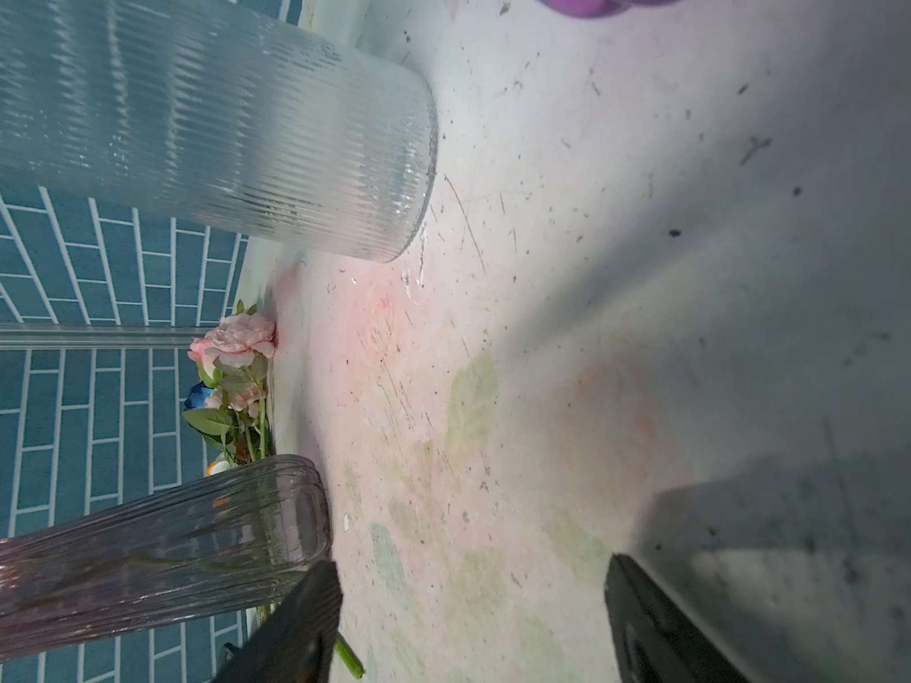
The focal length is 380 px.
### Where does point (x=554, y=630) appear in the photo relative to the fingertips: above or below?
below

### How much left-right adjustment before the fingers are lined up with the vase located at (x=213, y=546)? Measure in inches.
7.0 to the left

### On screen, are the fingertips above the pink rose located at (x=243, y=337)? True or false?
false

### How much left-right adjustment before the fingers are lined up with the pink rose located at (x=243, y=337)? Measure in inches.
9.5 to the left

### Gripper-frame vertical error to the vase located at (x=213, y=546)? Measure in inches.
5.8 down

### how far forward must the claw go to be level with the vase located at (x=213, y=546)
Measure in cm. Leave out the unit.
12.1

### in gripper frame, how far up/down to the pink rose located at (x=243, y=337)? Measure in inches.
3.4 down

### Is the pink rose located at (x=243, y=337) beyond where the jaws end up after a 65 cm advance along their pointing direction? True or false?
false

